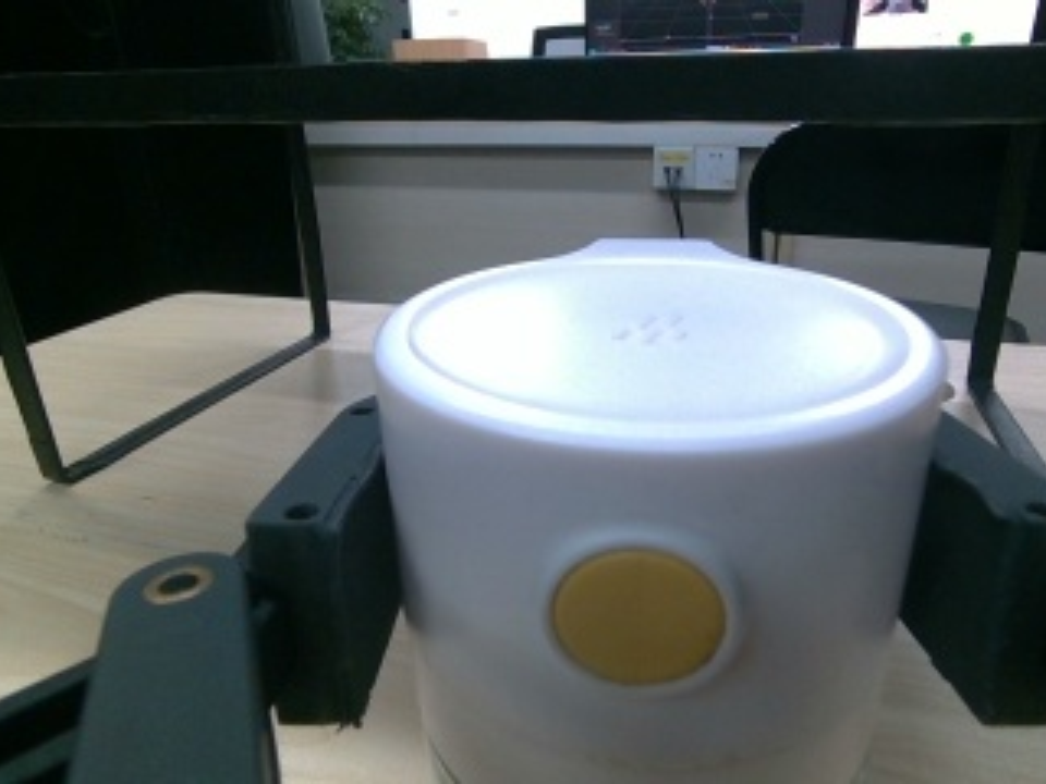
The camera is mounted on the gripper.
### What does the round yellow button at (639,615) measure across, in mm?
Roughly 16mm.

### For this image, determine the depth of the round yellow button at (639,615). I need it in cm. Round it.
Roughly 7cm.

